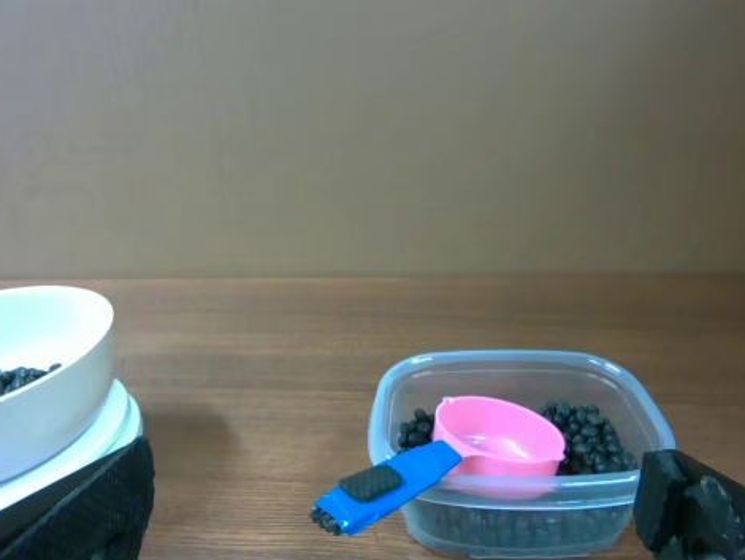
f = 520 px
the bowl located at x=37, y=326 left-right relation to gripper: left
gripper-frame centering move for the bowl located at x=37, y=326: left 28 cm and down 12 cm
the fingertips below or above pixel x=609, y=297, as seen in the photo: below
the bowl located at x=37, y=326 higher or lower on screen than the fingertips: higher
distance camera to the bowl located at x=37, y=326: 39 cm
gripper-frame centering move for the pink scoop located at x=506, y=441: right 6 cm and down 15 cm
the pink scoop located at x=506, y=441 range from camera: 32 cm
